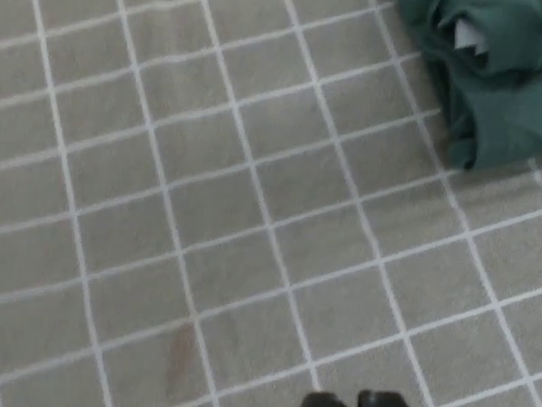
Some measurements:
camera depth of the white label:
42cm
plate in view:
no
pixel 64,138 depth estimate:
47cm
